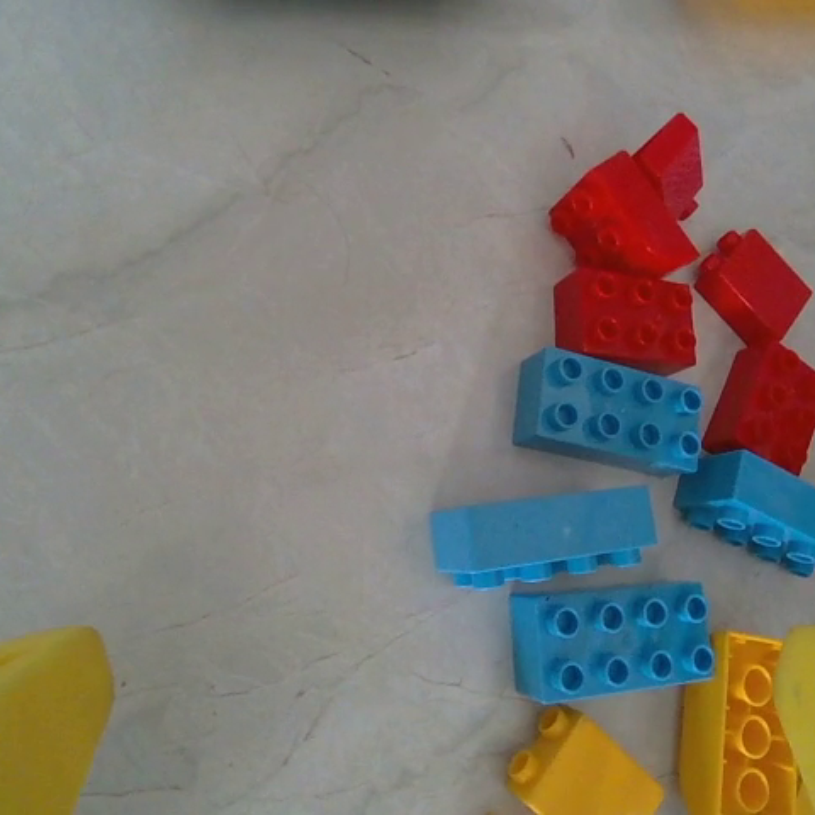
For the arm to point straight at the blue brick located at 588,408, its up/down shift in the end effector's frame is 2.6 cm down.
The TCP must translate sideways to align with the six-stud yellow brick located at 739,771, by 9.7 cm right.
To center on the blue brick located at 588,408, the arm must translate right.
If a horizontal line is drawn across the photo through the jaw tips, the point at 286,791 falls below it.
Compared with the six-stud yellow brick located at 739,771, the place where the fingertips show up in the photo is higher.
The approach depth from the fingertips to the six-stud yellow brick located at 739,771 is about 7.2 cm.
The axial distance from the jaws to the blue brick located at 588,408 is 13.4 cm.
